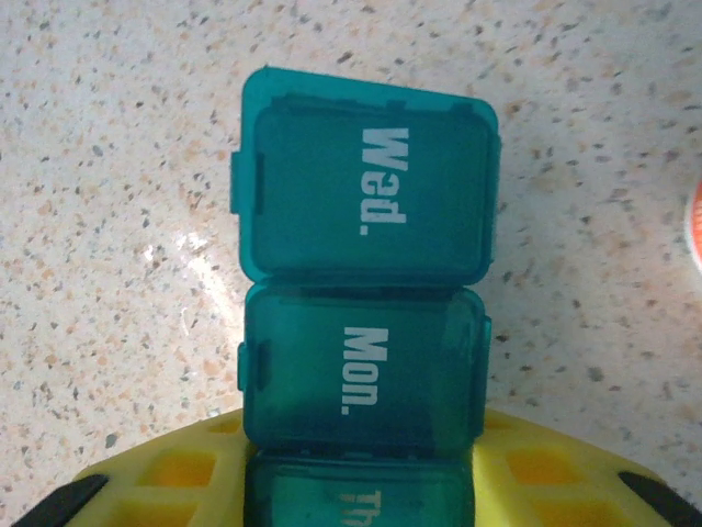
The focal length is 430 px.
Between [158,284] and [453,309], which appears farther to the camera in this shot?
[158,284]

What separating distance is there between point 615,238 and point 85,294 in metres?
0.15

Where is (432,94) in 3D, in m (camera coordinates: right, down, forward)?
(0.012, -0.026, 0.064)

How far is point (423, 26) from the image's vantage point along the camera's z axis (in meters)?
0.11

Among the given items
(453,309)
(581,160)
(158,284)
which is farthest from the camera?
(158,284)

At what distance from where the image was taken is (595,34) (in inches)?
4.12

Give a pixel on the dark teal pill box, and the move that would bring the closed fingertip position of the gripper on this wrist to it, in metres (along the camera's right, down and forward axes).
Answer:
[368, 247], offset (0.001, -0.038, -0.027)

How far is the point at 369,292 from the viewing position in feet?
0.22

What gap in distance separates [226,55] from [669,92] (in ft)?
0.38

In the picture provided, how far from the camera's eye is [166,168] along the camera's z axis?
0.418 feet

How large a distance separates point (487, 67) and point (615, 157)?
0.04m

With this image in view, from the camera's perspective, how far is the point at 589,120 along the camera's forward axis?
10.4 cm

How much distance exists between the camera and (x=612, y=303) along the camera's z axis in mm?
102

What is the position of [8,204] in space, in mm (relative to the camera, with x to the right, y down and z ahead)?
(-112, -21, 139)

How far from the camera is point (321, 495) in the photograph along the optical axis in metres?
0.07

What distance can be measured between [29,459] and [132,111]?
0.11 m

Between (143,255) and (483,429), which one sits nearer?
(483,429)

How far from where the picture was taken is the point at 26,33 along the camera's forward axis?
13.9cm
